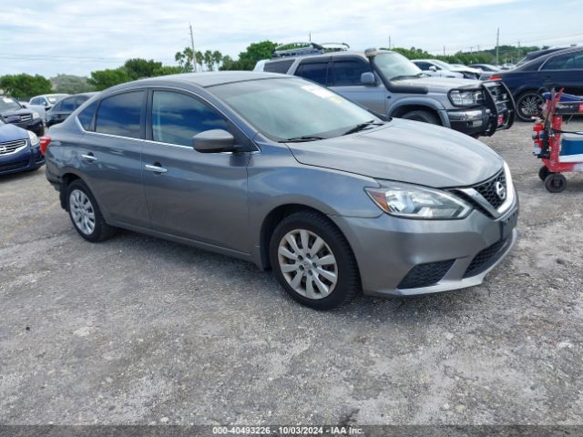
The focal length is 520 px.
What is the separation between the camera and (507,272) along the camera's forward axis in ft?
13.2

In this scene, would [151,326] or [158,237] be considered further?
[158,237]

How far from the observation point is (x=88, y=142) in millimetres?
5168

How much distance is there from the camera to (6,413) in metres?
2.87

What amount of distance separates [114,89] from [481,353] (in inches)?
161

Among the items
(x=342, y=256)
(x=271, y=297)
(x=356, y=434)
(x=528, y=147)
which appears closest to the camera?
(x=356, y=434)

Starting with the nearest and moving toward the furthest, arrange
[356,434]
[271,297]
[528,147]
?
[356,434], [271,297], [528,147]

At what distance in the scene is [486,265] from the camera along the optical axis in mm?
3467

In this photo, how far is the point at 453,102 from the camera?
26.7ft

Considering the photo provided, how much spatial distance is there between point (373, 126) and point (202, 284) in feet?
6.48

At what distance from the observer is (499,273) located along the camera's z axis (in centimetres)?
403

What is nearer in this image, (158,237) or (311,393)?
(311,393)

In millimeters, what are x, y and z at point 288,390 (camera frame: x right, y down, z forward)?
(-18, 948, 2879)

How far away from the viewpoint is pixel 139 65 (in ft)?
222

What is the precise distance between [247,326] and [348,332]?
0.70m

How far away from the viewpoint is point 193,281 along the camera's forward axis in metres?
4.39

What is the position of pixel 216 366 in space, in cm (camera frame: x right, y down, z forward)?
(-45, 89, 314)

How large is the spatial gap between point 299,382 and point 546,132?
463cm

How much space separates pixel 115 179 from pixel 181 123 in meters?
0.99

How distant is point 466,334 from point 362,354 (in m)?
0.69

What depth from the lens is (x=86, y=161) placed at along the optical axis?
5164 mm

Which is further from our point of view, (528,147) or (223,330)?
(528,147)

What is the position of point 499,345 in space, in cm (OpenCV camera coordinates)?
(124, 76, 311)
